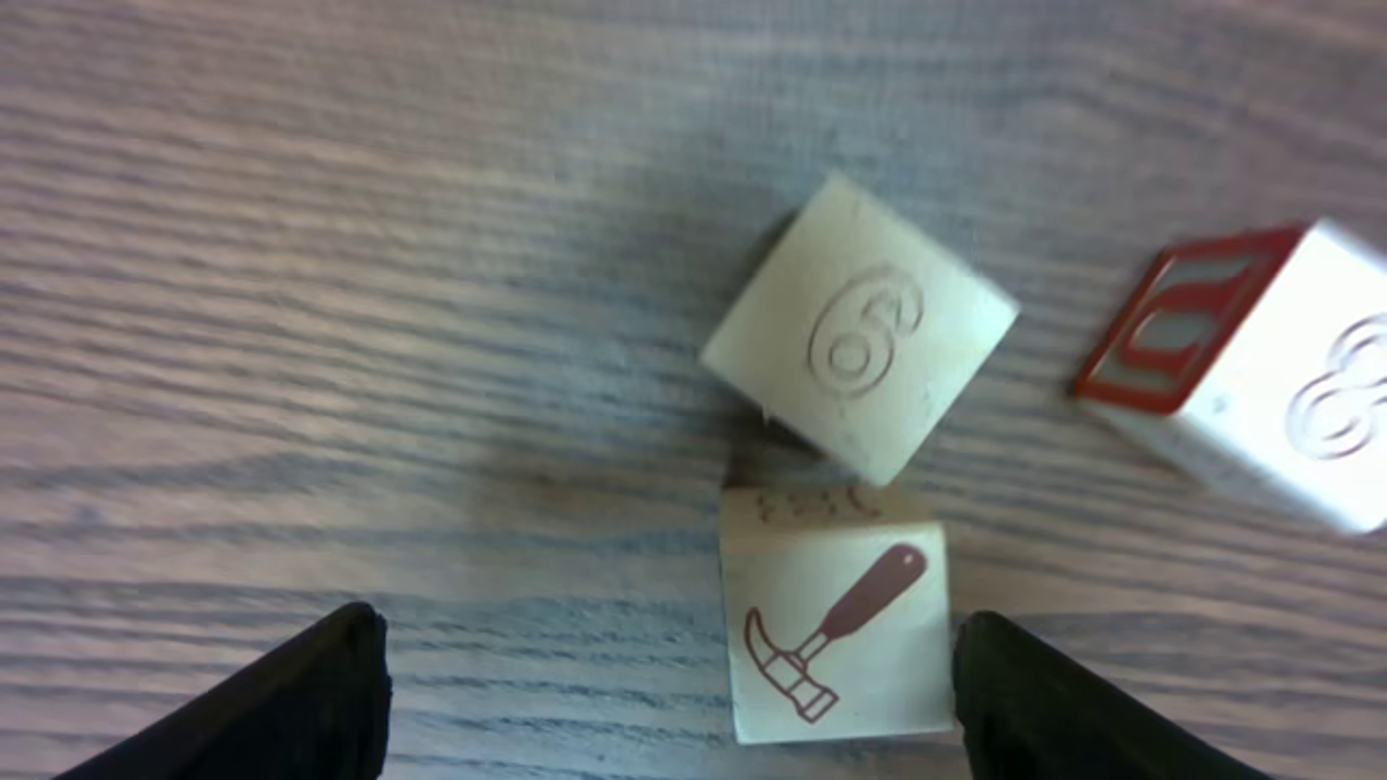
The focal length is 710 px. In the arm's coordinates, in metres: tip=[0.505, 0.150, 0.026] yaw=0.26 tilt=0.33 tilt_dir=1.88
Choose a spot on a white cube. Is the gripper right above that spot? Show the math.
White cube: pixel (859, 334)
Going straight down, the gripper lands at: (690, 567)
Error right in the picture: about 0.022 m
Error up in the picture: about 0.042 m
Picture right, in the arm's axes = (cos(yaw), sin(yaw)) = (cos(0.26), sin(0.26)) = (0.966, 0.257)
Picture up, in the arm's axes = (-sin(yaw), cos(yaw)) = (-0.257, 0.966)
Move = error right * picture right + error up * picture up = 0.022 * (0.966, 0.257) + 0.042 * (-0.257, 0.966) = (0.010, 0.046) m
Goal = tip + move = (0.505, 0.150) + (0.010, 0.046) = (0.515, 0.196) m
Distance to move = sqrt(0.010^2 + 0.046^2) = 0.047 m
Lined up (within 0.02 m)? 0.047 >= 0.02, so no
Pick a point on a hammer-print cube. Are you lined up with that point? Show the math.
Hammer-print cube: pixel (835, 573)
Going straight down, the gripper lands at: (690, 567)
Error right in the picture: about 0.020 m
Error up in the picture: about 0.010 m
Picture right, in the arm's axes = (cos(yaw), sin(yaw)) = (cos(0.26), sin(0.26)) = (0.966, 0.257)
Picture up, in the arm's axes = (-sin(yaw), cos(yaw)) = (-0.257, 0.966)
Move = error right * picture right + error up * picture up = 0.020 * (0.966, 0.257) + 0.010 * (-0.257, 0.966) = (0.017, 0.015) m
Goal = tip + move = (0.505, 0.150) + (0.017, 0.015) = (0.522, 0.165) m
Distance to move = sqrt(0.017^2 + 0.015^2) = 0.023 m
Lined up (within 0.02 m)? 0.023 >= 0.02, so no
